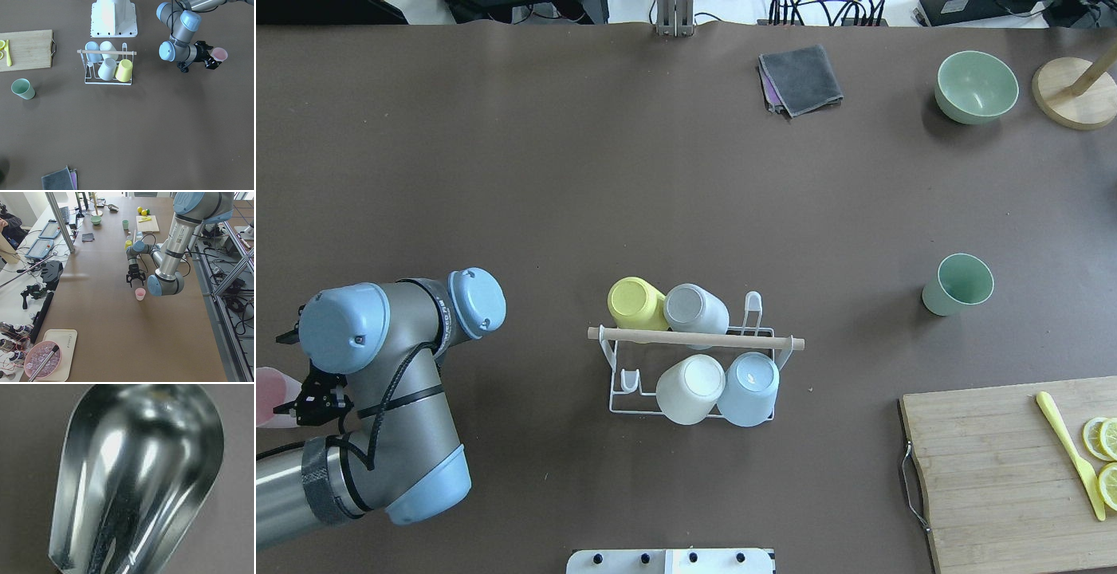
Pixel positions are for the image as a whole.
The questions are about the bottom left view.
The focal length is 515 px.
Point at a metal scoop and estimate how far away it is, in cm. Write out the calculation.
Pixel: (135, 501)
Edge pixels: (71, 417), (222, 448)
Size in the image = sqrt((222 - 71)**2 + (448 - 417)**2) = 154 px
Real size ~ 9.3 cm
Depth = focal length * real size / size in the image = 515 * 9.3 / 154 = 31.1 cm
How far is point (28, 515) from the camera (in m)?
0.35
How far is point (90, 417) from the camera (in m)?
0.31
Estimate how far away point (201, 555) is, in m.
0.35
